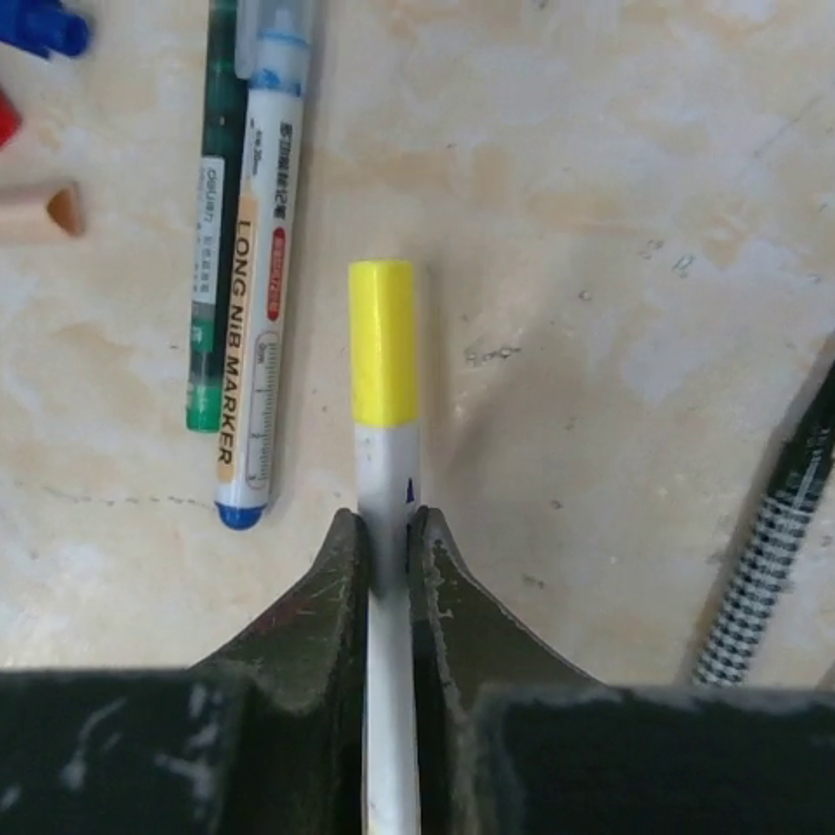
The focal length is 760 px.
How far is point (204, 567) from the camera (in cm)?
18.3
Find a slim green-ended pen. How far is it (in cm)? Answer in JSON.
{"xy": [225, 87], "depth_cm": 15.0}
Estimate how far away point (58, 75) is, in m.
0.17
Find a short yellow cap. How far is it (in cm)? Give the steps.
Position in the image: (383, 348)
Edge pixels: (379, 260), (386, 427)
Size in pixels = sqrt((386 - 379)^2 + (427 - 260)^2) = 167 px
Actual size: about 3.0 cm
Distance from the camera = focal length * actual size / size in pixels = 760 * 3.0 / 167 = 13.7 cm
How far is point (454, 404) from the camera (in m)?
0.16
